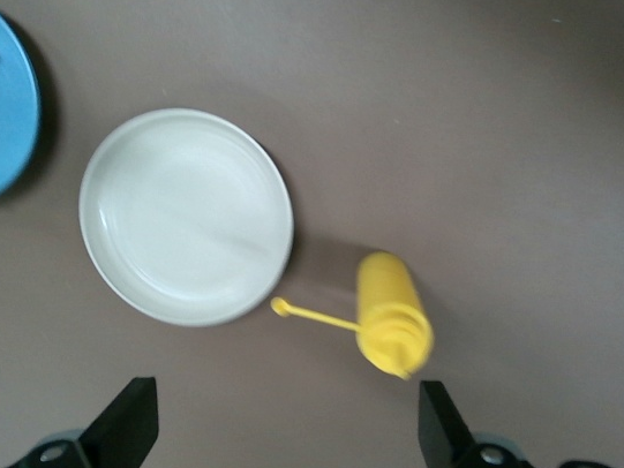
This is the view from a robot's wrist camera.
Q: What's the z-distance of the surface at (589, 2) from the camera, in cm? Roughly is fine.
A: 36 cm
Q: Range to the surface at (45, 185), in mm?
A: 444 mm
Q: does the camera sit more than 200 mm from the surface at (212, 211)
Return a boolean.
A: True
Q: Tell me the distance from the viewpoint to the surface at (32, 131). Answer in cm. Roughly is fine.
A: 41 cm
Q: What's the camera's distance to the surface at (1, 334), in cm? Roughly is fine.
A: 48 cm
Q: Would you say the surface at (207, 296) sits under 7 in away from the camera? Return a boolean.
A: False
